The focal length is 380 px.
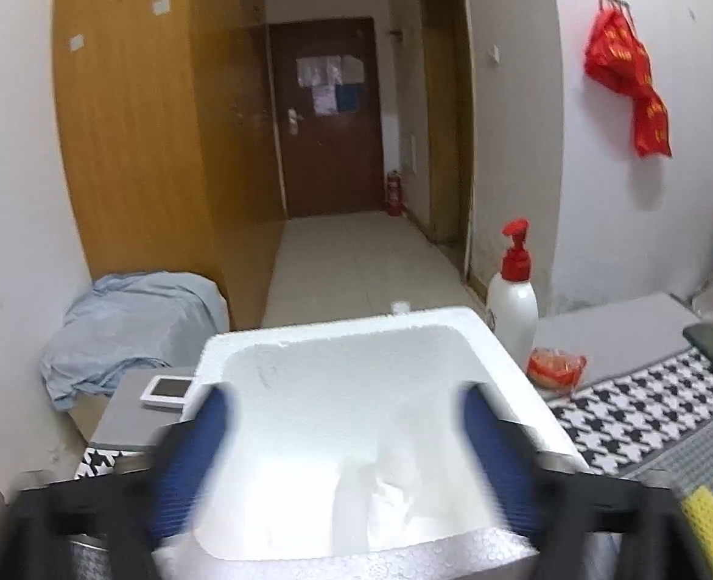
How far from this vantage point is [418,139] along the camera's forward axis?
2875 millimetres

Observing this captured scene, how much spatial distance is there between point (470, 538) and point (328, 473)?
0.168 m

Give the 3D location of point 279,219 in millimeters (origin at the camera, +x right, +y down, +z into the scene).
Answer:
(-670, -616, 3173)

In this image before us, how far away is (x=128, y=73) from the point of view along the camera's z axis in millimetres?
951

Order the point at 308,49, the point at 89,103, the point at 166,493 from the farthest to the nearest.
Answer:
the point at 308,49 → the point at 89,103 → the point at 166,493

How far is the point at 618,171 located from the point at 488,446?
5.204 feet

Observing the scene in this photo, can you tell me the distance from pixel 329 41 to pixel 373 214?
6.023 feet

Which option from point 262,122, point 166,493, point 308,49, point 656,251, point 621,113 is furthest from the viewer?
point 308,49

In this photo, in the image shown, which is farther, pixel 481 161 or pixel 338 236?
pixel 338 236

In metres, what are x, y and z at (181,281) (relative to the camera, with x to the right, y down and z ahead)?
(-0.624, -0.029, 1.234)

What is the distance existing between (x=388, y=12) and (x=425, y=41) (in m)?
1.249

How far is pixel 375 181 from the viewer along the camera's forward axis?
374.1 cm

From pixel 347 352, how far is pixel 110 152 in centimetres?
131.5

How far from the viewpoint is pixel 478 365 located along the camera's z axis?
0.200 m

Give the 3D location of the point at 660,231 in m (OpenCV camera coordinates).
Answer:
(1.442, -0.273, 1.325)

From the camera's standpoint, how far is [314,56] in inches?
122.53

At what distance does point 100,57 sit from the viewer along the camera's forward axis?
35.32 inches

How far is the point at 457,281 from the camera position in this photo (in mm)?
2334

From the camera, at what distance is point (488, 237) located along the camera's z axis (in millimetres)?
1939

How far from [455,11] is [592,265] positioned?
181.2cm

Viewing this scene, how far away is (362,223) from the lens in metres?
3.512

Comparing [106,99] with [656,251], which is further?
[656,251]

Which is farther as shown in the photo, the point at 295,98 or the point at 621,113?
the point at 295,98
